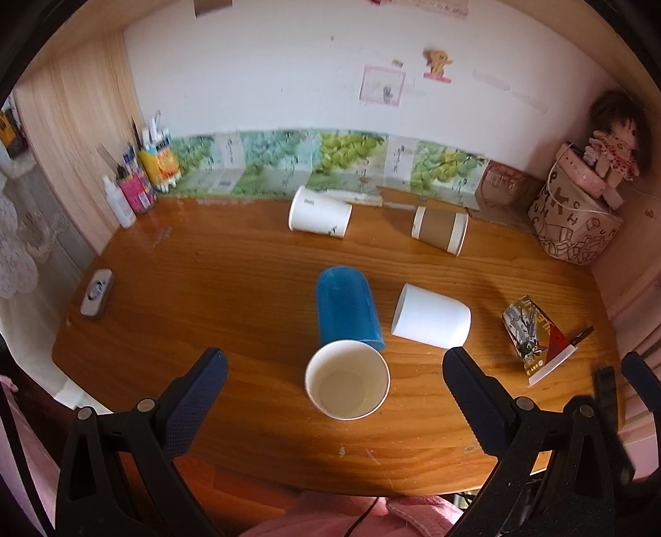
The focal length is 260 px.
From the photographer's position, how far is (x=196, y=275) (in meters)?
0.36

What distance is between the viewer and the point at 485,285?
1.178 feet

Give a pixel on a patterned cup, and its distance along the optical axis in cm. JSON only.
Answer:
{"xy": [535, 337], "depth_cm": 24.1}

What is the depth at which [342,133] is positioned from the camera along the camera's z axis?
45.1 cm

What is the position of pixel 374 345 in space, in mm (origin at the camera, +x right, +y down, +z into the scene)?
(46, 80, 258)

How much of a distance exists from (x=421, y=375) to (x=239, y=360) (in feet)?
0.73

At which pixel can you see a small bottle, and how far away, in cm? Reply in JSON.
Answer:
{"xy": [120, 204], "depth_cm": 39.8}

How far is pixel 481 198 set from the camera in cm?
49.3

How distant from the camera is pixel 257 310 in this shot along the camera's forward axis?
331 mm

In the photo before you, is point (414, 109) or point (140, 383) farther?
point (414, 109)

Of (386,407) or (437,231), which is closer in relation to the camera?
(386,407)

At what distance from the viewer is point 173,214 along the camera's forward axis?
1.484ft

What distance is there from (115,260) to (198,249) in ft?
0.68

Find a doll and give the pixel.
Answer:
(614, 150)

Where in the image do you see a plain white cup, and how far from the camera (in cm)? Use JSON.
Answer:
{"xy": [431, 317], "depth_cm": 27.1}

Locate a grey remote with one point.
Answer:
(96, 292)

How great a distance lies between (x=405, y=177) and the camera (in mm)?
507

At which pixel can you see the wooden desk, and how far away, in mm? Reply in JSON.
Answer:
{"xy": [231, 289], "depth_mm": 349}

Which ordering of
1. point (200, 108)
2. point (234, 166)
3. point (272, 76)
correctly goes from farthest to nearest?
point (234, 166)
point (200, 108)
point (272, 76)

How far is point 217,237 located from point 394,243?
296mm

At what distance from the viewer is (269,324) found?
319mm

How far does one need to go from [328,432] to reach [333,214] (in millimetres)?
291

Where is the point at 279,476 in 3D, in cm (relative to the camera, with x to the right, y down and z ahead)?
(-5.6, 22.3, 20.6)
